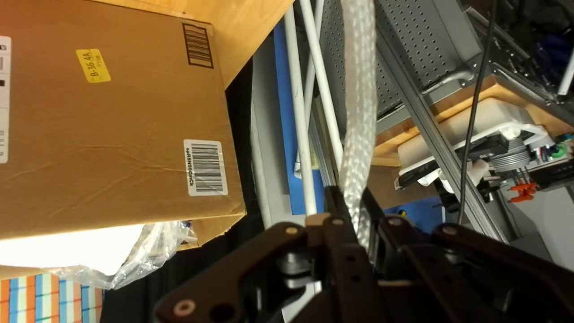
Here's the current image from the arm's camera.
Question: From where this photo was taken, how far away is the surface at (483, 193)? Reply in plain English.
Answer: It's roughly 1.35 m from the lens.

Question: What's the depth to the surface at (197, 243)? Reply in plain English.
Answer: Approximately 0.59 m.

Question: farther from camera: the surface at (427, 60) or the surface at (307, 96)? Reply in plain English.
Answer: I'd go with the surface at (307, 96).

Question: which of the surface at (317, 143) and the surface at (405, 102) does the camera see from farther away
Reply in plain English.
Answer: It would be the surface at (317, 143).

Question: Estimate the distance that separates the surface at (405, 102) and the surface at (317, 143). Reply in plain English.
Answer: It comes to 0.55 m.

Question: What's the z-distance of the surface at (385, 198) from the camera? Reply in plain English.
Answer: The depth is 1.52 m.

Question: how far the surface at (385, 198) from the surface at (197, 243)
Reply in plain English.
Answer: roughly 1.11 m

